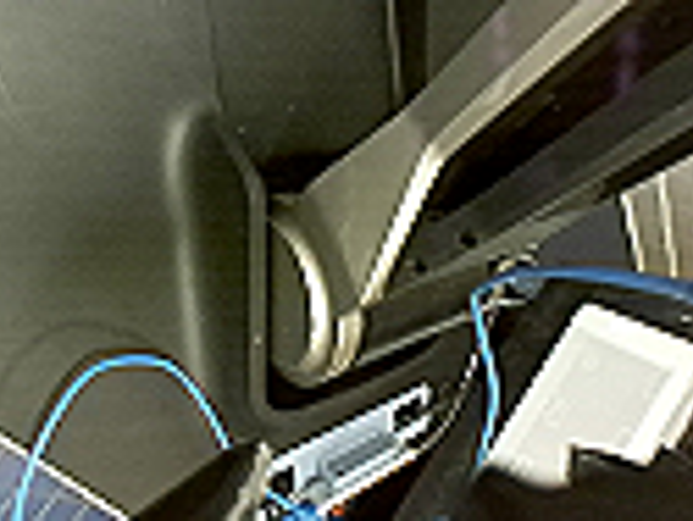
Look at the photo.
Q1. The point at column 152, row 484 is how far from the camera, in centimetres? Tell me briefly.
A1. 32.8 centimetres from the camera.

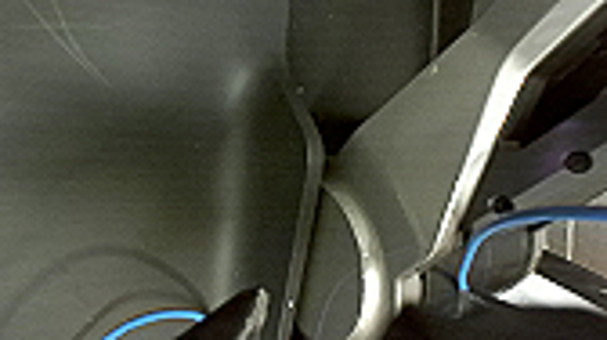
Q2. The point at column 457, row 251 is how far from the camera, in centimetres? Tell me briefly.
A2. 15.9 centimetres from the camera.

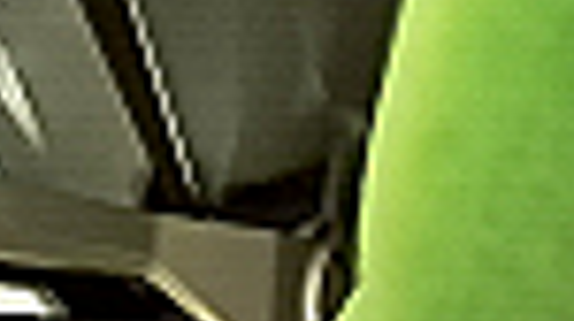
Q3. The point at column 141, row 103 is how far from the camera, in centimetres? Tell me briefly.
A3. 55.5 centimetres from the camera.

